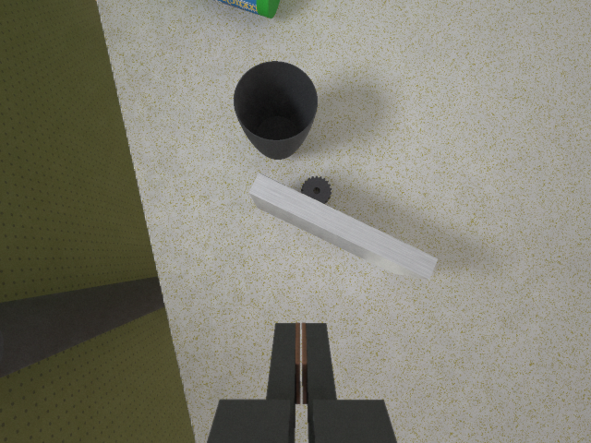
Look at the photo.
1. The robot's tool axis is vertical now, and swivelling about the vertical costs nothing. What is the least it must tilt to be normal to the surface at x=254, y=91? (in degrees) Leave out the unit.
84
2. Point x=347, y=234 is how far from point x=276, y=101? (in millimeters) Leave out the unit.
190
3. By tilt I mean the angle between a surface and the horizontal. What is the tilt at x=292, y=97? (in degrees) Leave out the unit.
82
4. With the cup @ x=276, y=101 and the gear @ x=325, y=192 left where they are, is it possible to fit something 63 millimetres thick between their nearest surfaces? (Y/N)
N
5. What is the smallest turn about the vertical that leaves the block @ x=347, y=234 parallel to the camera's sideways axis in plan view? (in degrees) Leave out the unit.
26
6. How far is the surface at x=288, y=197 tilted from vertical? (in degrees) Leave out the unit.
90
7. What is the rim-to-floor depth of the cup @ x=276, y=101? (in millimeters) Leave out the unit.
96
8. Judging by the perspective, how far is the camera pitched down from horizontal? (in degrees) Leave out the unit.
84
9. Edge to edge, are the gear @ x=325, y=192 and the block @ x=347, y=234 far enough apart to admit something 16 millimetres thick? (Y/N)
N
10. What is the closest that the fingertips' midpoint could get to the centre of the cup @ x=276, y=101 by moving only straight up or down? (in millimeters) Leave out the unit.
182
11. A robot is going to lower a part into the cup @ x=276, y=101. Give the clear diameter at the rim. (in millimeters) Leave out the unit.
80
